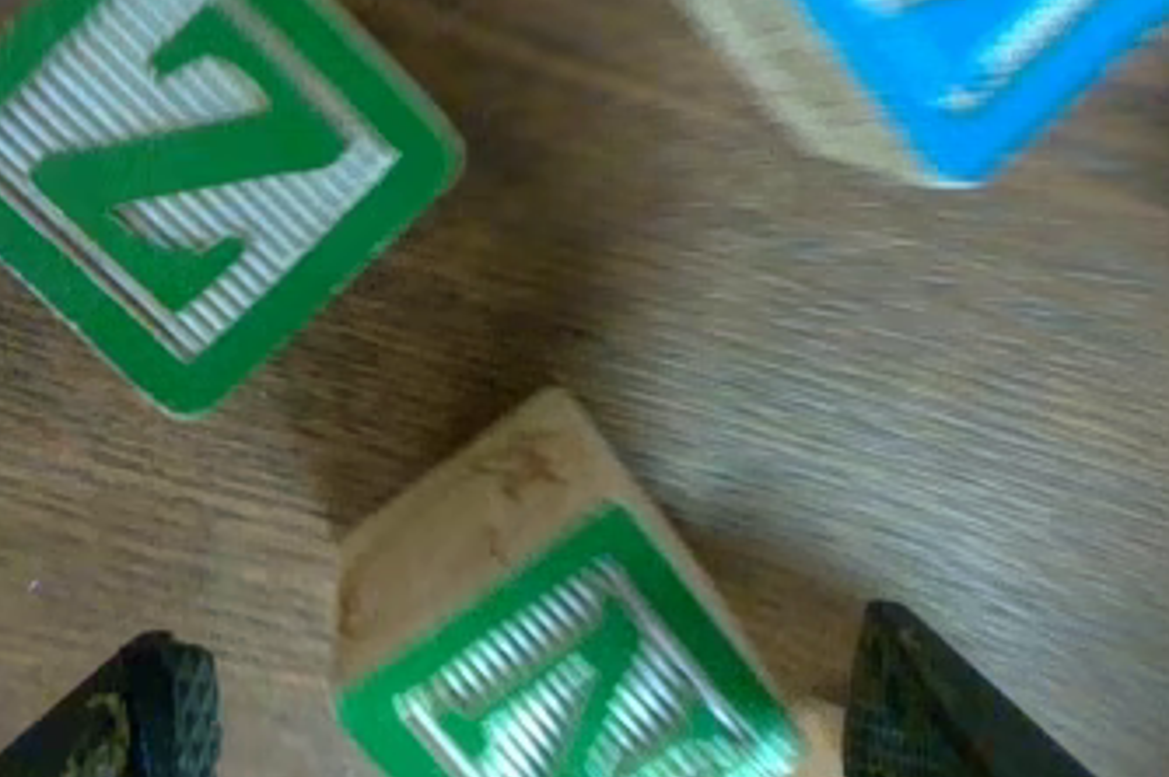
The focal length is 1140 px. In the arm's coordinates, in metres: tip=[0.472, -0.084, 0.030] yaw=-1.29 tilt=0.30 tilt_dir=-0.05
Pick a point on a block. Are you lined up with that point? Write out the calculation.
Block: pixel (183, 148)
Spot straight below the gripper: (481, 691)
Error right in the image: about -0.022 m
Error up in the image: about 0.045 m
Image right, in the arm's axes = (cos(yaw), sin(yaw)) = (cos(-1.29), sin(-1.29)) = (0.277, -0.961)
Image up, in the arm's axes = (-sin(yaw), cos(yaw)) = (0.961, 0.277)
Move = error right * image right + error up * image up = -0.022 * (0.277, -0.961) + 0.045 * (0.961, 0.277) = (0.037, 0.034) m
New position = tip + move = (0.472, -0.084) + (0.037, 0.034) = (0.509, -0.050) m
Distance to move = sqrt(0.037^2 + 0.034^2) = 0.050 m
Lined up (within 0.02 m)? 0.050 >= 0.02, so no
